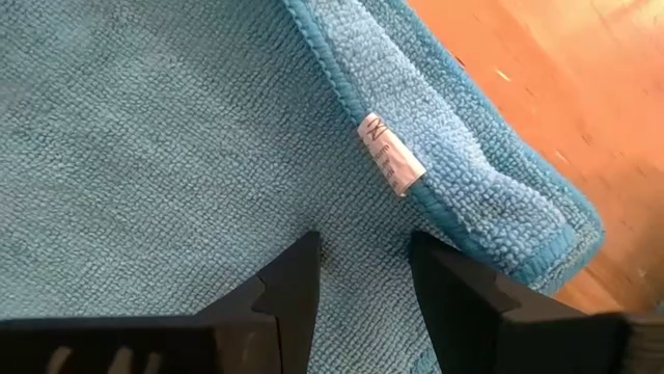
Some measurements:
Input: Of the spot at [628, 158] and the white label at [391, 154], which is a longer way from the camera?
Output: spot at [628, 158]
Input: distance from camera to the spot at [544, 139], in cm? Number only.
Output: 11.7
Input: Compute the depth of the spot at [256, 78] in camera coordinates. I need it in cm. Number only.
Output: 10.9
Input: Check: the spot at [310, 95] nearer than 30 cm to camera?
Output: Yes.
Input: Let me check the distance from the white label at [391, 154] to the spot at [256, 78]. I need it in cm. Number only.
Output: 5.1
